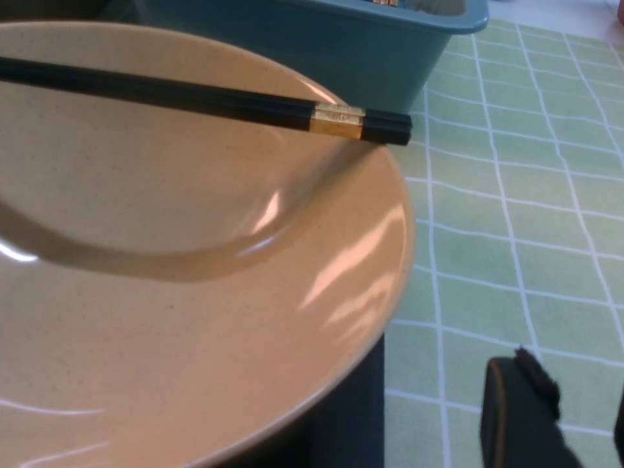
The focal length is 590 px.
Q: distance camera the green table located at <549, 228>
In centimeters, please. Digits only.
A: 33.5
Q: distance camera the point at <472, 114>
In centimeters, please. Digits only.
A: 41.9
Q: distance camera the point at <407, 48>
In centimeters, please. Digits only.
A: 33.9
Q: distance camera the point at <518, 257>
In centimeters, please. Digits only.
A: 31.6
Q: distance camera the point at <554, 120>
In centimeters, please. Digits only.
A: 42.5
